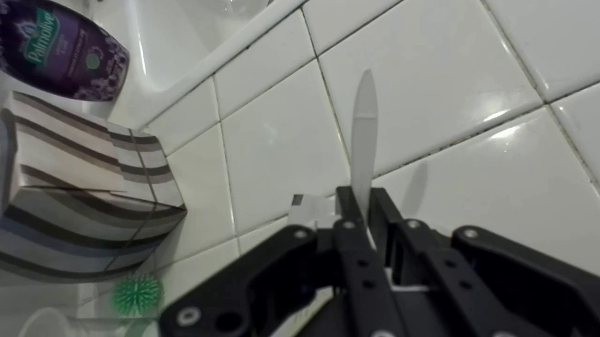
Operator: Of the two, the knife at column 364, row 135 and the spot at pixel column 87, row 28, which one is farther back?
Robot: spot at pixel column 87, row 28
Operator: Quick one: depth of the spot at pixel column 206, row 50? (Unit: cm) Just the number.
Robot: 60
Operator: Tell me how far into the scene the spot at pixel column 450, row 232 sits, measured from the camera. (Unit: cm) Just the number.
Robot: 19
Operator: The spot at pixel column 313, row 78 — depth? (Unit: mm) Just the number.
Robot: 275
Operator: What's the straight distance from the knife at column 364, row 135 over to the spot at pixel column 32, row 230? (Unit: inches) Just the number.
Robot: 10
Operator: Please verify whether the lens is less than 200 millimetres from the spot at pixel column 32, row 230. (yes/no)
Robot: no
